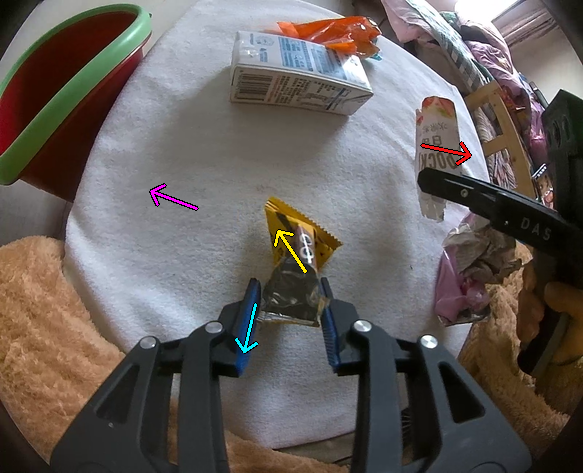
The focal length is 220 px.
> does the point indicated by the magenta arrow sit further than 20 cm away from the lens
No.
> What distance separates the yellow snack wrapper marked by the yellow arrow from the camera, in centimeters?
11.8 cm.
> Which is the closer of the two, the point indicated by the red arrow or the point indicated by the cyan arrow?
The point indicated by the cyan arrow.
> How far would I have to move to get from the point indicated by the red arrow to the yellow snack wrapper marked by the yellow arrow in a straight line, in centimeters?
35.3 cm.
